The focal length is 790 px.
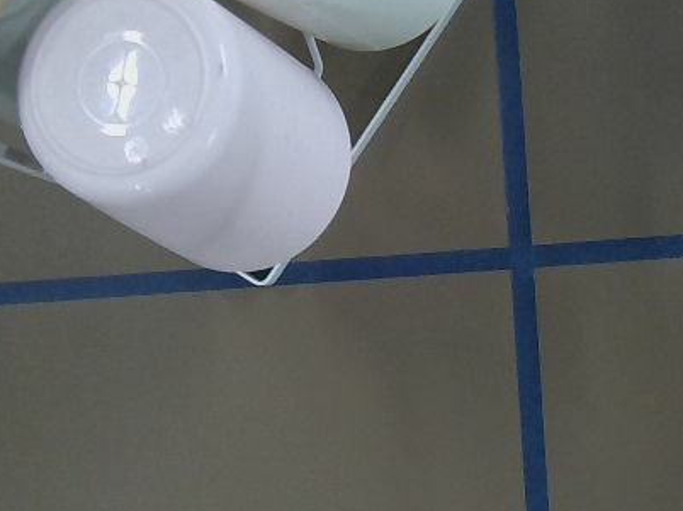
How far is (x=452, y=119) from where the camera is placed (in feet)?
1.140

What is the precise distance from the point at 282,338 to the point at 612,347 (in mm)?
144

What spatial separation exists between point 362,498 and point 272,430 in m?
0.050

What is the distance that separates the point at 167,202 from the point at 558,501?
0.225 meters

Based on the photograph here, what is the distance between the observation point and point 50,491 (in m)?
0.356

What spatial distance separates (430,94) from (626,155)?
0.292 ft

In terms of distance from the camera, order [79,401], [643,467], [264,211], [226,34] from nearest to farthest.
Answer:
[226,34]
[264,211]
[643,467]
[79,401]

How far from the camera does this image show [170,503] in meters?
0.350

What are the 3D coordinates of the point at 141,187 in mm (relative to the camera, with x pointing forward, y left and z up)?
(193, 47, 16)

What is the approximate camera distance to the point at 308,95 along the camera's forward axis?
0.236 m

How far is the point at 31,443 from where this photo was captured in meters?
0.358

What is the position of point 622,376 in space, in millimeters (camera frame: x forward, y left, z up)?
(333, -122, -52)

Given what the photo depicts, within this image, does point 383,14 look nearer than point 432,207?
Yes

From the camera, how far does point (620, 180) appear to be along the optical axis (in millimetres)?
338

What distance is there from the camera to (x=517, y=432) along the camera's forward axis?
1.102 ft

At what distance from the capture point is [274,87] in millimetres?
212

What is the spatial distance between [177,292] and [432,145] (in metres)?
0.130

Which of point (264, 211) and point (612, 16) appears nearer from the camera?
point (264, 211)

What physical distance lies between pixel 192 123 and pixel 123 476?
0.711ft

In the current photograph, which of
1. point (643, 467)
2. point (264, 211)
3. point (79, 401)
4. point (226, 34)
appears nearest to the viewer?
point (226, 34)

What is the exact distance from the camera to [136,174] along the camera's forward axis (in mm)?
192

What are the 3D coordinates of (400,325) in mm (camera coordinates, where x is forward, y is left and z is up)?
(344, -26, -31)

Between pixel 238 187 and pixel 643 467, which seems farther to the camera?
pixel 643 467
